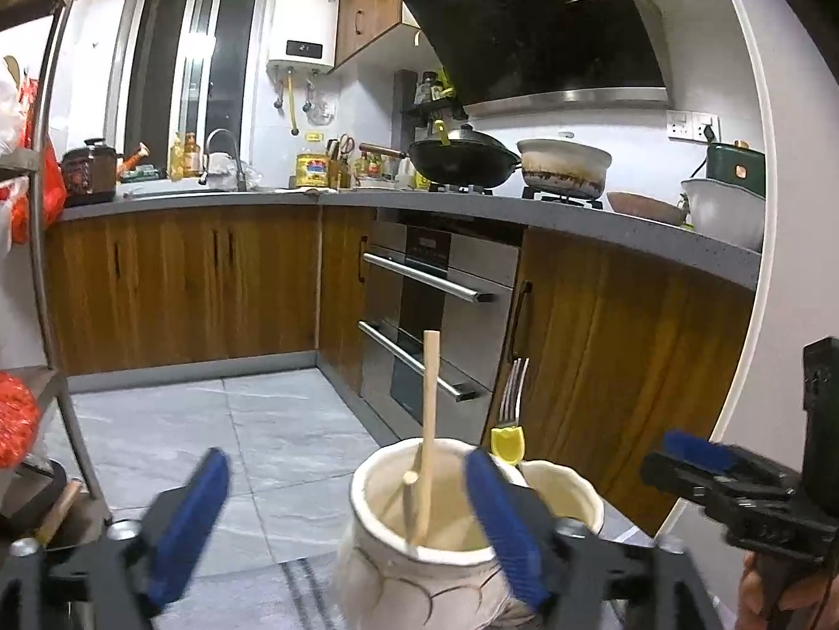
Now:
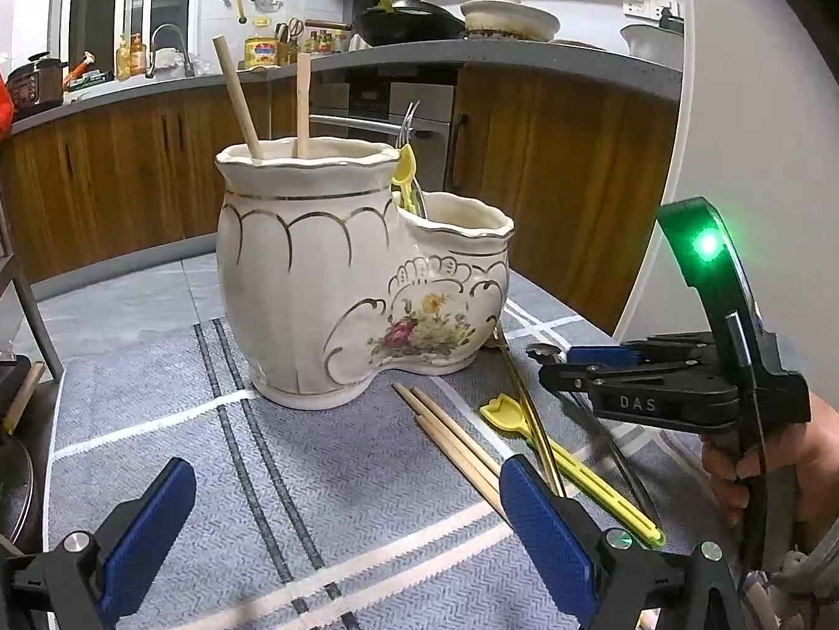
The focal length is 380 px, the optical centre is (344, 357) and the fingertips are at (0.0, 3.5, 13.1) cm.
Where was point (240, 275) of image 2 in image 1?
[376, 615]
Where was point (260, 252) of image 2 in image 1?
[400, 607]
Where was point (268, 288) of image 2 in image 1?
[403, 628]
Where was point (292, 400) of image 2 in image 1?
out of view
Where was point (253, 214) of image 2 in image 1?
[398, 581]
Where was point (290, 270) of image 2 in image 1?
[425, 624]
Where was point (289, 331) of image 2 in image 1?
out of view
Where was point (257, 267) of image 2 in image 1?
[396, 615]
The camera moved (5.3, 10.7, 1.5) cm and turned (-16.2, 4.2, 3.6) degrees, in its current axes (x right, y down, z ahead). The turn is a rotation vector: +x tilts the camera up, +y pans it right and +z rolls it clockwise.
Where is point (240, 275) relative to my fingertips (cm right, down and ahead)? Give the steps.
In image 1: (376, 615)
Lens distortion: too large to triangulate
Depth by eye ≈ 15.7 cm
Right of the camera ≈ -4.5 cm
Down from the camera ≈ -3.5 cm
From the fingertips = (right, down, depth) - fingertips = (-4.5, -3.5, 15.7) - (0.0, 3.5, 13.1) = (-4.5, -7.0, 2.6) cm
Between the fingers? no
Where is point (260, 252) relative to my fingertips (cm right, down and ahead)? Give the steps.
In image 1: (400, 607)
Lens distortion: too large to triangulate
Depth by eye ≈ 14.7 cm
Right of the camera ≈ -3.4 cm
Down from the camera ≈ -4.3 cm
From the fingertips = (right, down, depth) - fingertips = (-3.4, -4.3, 14.7) - (0.0, 3.5, 13.1) = (-3.4, -7.8, 1.6) cm
Between the fingers? no
